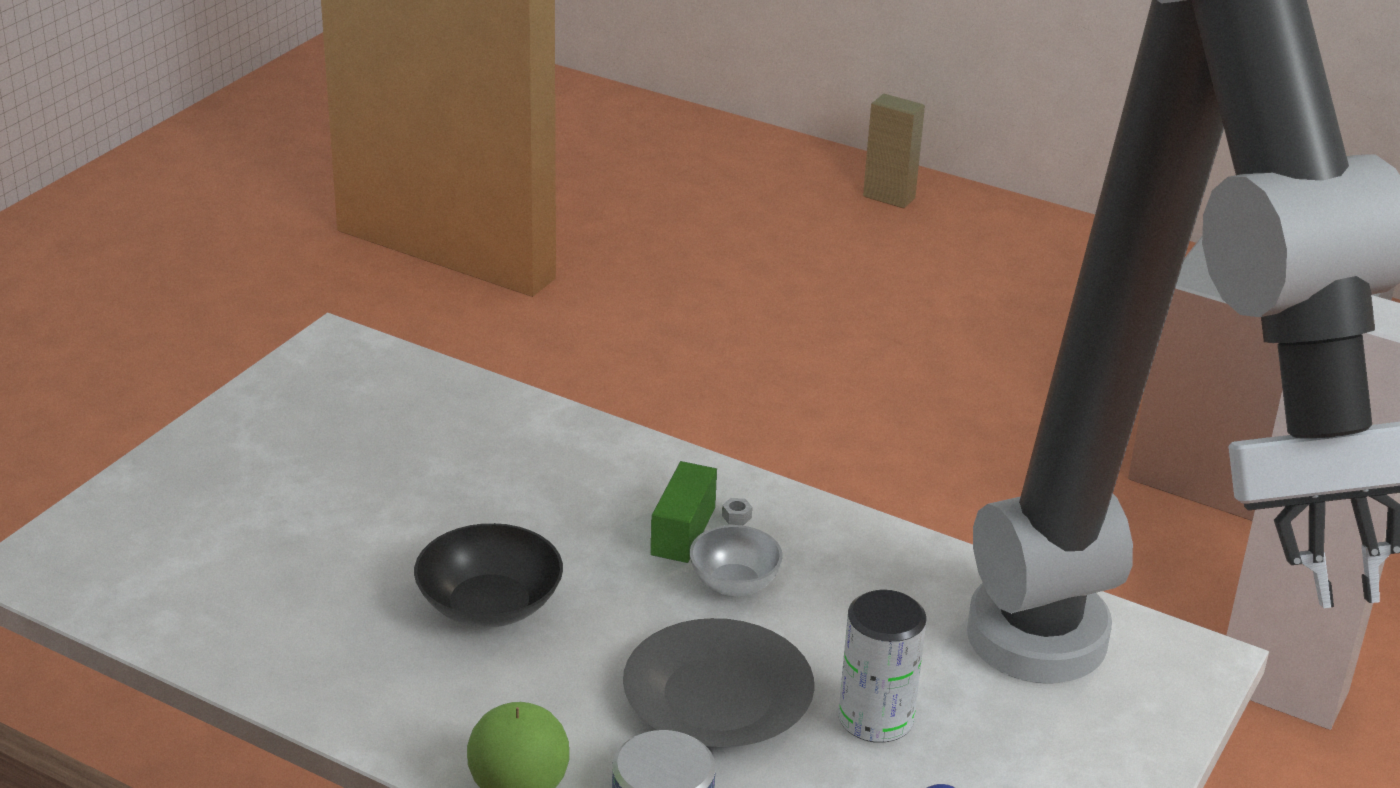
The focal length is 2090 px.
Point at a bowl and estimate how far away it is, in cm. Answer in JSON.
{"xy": [488, 574], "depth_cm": 196.3}
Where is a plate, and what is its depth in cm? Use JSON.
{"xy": [719, 681], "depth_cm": 185.1}
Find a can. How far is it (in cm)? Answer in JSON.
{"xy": [881, 665], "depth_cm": 174.5}
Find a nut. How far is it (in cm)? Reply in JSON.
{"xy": [737, 511], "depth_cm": 204.3}
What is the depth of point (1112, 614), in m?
1.953
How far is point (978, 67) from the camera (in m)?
4.345
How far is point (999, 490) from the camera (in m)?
3.552
